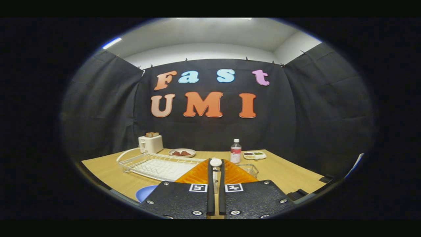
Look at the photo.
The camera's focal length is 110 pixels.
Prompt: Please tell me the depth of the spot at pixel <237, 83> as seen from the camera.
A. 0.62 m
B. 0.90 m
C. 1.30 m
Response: B. 0.90 m

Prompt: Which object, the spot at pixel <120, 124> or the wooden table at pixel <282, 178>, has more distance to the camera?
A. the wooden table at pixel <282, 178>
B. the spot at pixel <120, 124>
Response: B. the spot at pixel <120, 124>

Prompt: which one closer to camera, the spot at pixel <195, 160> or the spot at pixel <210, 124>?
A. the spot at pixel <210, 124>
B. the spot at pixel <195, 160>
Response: B. the spot at pixel <195, 160>

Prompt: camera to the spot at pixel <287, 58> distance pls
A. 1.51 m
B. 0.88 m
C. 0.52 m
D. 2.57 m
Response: B. 0.88 m

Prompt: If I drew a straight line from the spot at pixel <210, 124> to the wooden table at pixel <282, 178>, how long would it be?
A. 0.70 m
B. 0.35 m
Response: A. 0.70 m

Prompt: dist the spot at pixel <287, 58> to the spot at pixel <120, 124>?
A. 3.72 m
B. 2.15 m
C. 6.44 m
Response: B. 2.15 m

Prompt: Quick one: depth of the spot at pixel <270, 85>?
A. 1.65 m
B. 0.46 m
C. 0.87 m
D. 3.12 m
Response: C. 0.87 m

